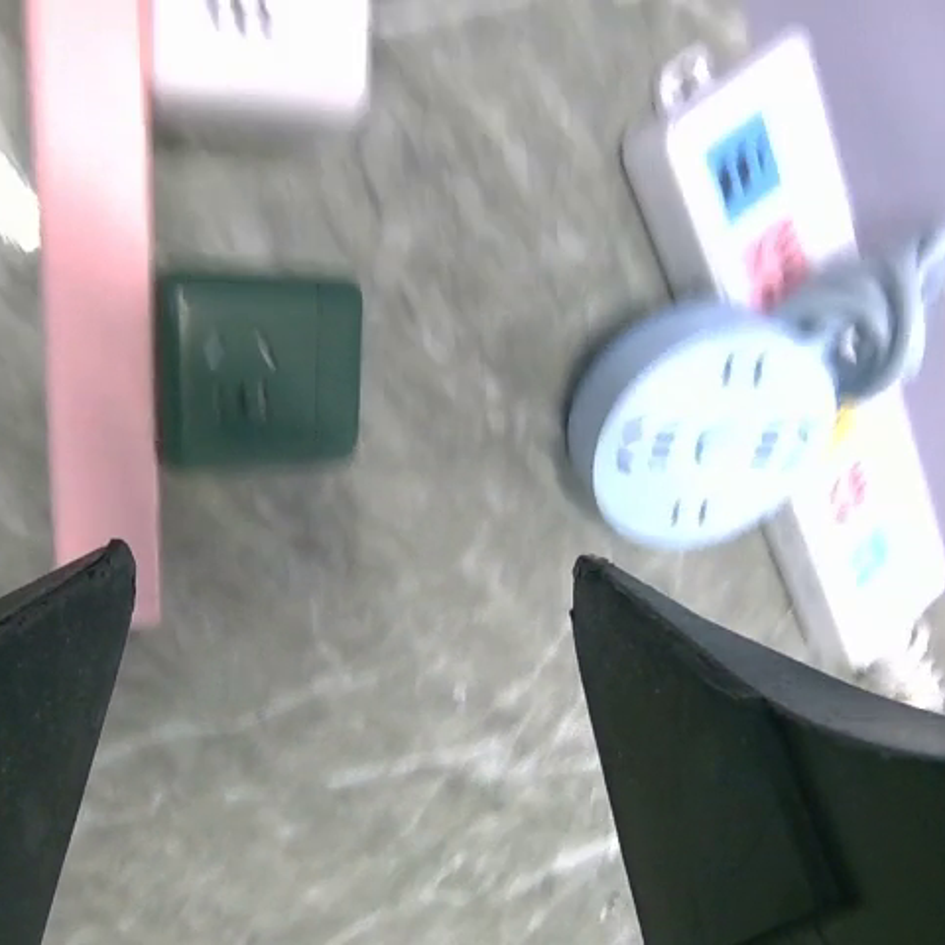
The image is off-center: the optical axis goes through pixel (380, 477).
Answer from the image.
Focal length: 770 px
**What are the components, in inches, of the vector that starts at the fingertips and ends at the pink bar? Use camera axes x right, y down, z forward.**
[-2.5, -4.8, 1.3]

